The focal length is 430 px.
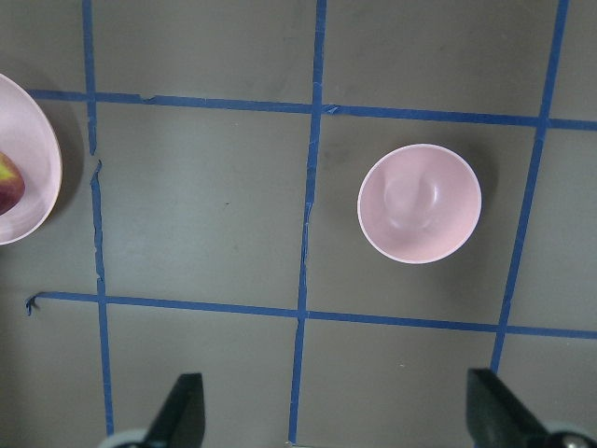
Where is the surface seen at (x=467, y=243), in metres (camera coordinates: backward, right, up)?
(-0.485, 0.188, -0.020)

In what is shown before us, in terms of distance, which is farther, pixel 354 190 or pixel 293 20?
pixel 354 190

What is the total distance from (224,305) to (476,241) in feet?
0.98

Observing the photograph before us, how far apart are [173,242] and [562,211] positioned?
17.06 inches

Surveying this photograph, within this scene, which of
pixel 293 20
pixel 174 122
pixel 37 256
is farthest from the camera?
pixel 37 256

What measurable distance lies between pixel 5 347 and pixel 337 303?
42.7cm

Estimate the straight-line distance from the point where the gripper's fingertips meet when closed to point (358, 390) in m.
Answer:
0.41

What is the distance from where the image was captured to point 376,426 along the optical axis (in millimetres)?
551

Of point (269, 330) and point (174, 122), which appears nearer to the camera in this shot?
point (174, 122)

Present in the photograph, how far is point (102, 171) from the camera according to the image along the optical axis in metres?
0.48

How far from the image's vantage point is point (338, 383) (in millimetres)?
538

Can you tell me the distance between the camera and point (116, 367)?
1.802ft

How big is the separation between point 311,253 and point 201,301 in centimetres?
14.5

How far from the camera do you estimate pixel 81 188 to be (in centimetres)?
49.0

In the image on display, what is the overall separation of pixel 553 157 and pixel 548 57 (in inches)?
3.98

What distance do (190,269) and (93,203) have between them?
13.3 centimetres

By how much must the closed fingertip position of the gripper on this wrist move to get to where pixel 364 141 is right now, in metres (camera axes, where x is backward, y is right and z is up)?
(-0.302, 0.057, 0.147)

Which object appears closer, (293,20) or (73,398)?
(293,20)

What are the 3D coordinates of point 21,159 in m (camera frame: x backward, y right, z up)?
(-0.480, -0.309, 0.074)

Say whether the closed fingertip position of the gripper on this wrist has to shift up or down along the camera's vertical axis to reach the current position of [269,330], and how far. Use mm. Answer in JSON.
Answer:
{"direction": "down", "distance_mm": 70}

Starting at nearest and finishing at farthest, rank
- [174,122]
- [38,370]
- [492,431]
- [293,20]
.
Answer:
[492,431] < [293,20] < [174,122] < [38,370]

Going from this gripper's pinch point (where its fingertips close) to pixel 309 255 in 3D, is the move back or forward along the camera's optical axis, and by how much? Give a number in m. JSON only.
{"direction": "forward", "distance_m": 0.337}

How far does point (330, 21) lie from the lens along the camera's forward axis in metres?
0.43

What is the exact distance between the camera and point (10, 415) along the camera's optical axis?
57.7cm

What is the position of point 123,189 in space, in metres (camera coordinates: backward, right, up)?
(-0.488, -0.199, 0.041)

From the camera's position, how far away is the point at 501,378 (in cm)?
52.5

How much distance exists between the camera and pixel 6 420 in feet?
1.90
